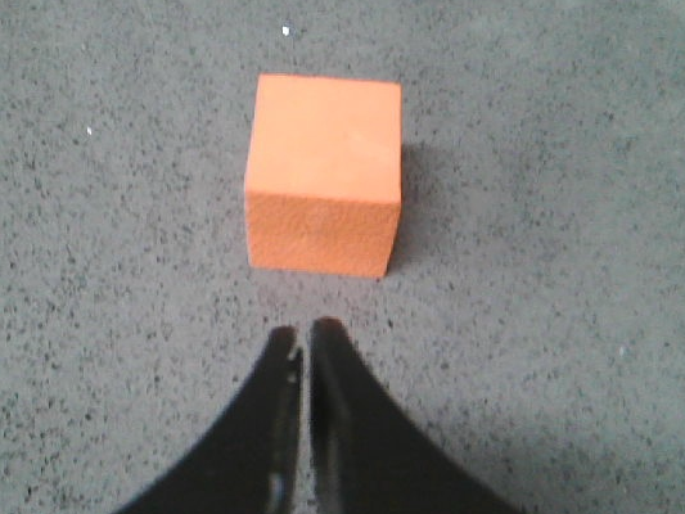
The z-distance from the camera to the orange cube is 23.2 centimetres.
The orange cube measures 5.7 centimetres across.
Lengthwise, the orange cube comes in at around 8.2 centimetres.
